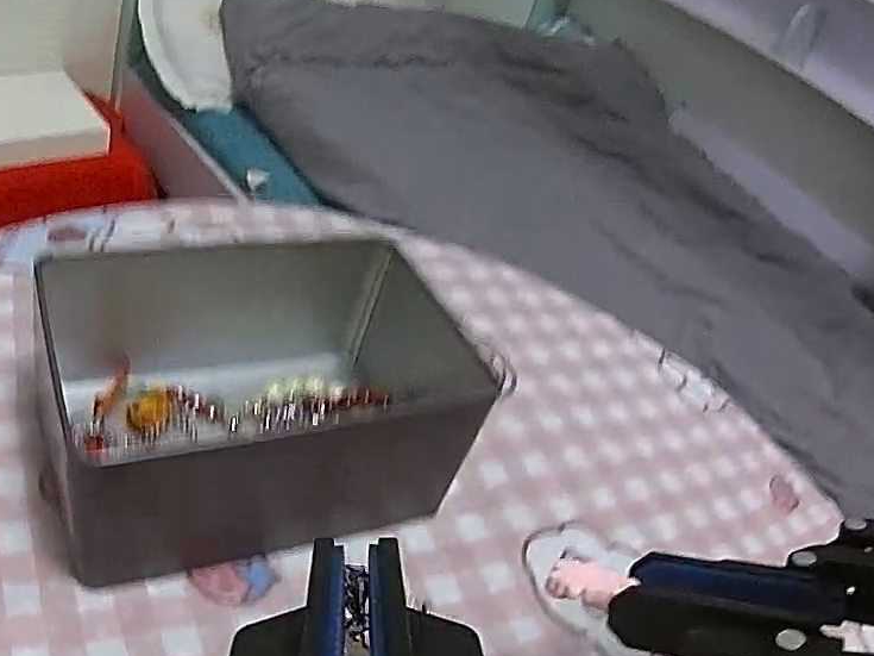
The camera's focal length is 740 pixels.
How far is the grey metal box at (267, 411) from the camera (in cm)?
27.0
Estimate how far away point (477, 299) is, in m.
0.409
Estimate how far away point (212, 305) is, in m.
0.282
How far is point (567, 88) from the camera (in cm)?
140.2
